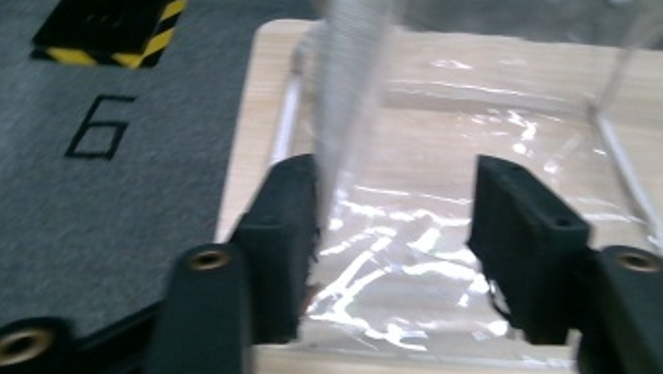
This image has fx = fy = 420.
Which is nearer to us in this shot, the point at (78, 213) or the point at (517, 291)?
the point at (517, 291)

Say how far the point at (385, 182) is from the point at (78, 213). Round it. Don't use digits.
ninety centimetres

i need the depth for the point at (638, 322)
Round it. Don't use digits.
five centimetres

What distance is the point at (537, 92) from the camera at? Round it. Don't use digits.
thirty-four centimetres

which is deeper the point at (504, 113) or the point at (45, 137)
the point at (45, 137)

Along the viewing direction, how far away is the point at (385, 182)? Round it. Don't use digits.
twenty-eight centimetres

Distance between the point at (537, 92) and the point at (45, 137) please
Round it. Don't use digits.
one hundred thirteen centimetres

